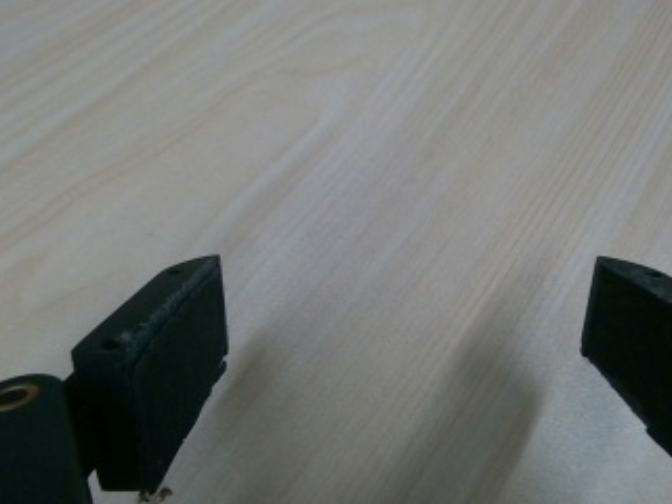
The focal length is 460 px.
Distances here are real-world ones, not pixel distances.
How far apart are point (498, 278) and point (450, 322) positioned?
0.063ft

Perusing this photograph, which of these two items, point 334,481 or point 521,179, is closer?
point 334,481

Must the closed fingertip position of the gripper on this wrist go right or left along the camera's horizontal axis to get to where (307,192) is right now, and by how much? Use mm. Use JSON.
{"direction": "left", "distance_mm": 25}

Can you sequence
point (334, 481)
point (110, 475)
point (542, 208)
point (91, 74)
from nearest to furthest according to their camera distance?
point (110, 475)
point (334, 481)
point (542, 208)
point (91, 74)

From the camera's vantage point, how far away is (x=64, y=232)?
130mm

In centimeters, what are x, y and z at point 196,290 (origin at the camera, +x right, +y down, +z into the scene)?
(-2.5, 0.7, 8.3)

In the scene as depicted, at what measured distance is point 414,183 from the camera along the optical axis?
0.14 m

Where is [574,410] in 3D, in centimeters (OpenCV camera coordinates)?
(5.9, 3.9, 10.8)

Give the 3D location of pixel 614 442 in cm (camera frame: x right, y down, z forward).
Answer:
(6.7, 4.6, 10.5)

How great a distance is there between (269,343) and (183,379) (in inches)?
1.54

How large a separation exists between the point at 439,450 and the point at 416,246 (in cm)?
5.3

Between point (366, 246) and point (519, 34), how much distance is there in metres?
0.11

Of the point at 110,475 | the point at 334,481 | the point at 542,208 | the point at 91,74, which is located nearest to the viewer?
the point at 110,475

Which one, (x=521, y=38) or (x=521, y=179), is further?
(x=521, y=38)

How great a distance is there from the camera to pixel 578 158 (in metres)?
0.14

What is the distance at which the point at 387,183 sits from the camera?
136mm

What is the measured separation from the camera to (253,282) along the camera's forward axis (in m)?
0.12

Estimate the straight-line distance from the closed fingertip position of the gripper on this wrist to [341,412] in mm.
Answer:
35

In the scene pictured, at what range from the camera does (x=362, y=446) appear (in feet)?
0.35

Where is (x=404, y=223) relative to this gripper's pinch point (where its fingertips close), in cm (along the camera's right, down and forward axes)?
(0.3, -1.6, 1.8)

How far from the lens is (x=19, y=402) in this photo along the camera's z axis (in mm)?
62

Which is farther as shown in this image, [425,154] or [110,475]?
[425,154]

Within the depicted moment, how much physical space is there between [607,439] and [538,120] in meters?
0.10

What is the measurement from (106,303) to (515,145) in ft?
0.42

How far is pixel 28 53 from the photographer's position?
0.16m

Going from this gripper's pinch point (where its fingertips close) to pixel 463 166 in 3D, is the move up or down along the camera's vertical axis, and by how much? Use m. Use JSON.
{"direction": "up", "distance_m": 0.034}

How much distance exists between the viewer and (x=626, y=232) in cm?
12.9
